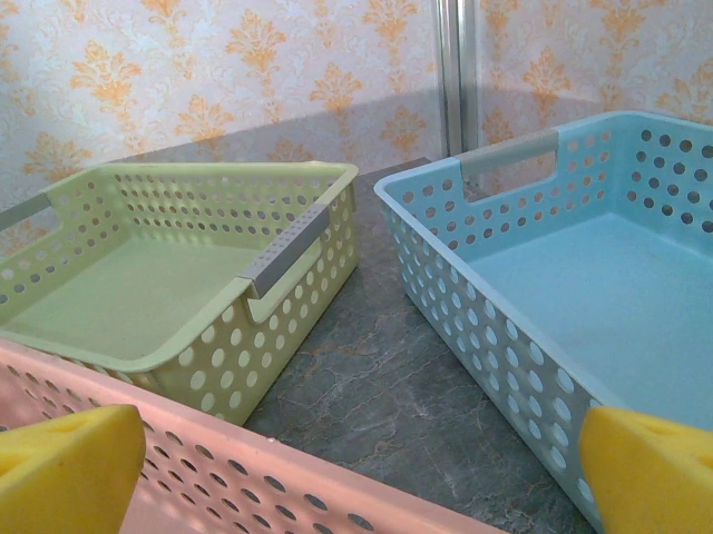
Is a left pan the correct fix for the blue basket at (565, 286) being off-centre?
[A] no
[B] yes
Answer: A
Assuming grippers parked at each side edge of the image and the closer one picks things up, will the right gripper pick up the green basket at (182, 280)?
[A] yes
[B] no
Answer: B
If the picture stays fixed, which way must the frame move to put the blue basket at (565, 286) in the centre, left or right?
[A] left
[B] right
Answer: B
